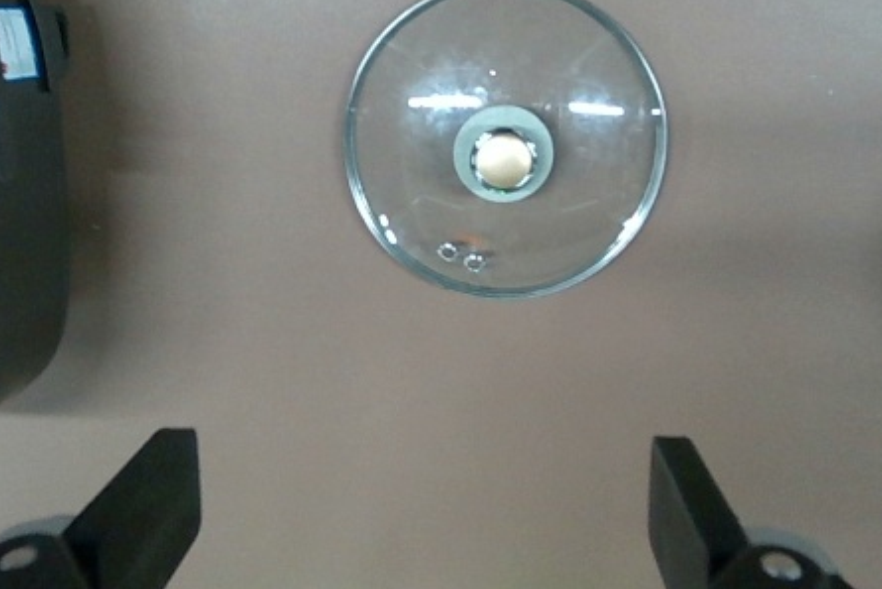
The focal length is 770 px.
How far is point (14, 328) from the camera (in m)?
0.51
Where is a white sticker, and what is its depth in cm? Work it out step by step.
Pixel: (16, 44)
Edge pixels: (8, 7), (23, 79)
Span in pixels = √((23 - 8)² + (79 - 7)²) = 74 px
Actual span ≈ 4.5 cm
Depth = focal length · actual span / span in pixels = 770 · 4.5 / 74 = 46.8 cm
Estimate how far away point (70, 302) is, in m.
0.61
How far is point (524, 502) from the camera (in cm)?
63.4
